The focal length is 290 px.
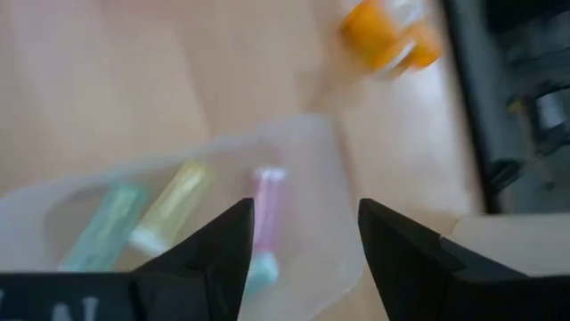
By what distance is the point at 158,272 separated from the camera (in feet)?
0.18

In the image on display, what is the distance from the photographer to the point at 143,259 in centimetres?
19.1

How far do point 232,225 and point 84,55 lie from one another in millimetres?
173

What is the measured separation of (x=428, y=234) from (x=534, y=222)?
36.1 cm

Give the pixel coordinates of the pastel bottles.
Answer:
(181,204)

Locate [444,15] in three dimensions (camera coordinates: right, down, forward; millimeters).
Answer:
(216, -195, 382)

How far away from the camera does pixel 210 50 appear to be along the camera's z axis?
22.1 centimetres

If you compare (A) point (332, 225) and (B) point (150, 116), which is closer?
(B) point (150, 116)

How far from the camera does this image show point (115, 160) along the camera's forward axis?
0.19 metres

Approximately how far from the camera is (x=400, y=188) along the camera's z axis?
32.3cm

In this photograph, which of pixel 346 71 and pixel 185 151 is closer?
pixel 185 151

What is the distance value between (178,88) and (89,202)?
0.312 ft

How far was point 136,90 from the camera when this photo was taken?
0.636 feet

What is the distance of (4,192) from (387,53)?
32.0 cm

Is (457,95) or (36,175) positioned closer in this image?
(36,175)

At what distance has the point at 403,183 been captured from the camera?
32.7cm

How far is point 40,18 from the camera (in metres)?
0.17

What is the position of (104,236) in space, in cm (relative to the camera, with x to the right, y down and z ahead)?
(-11.4, 4.8, 18.0)
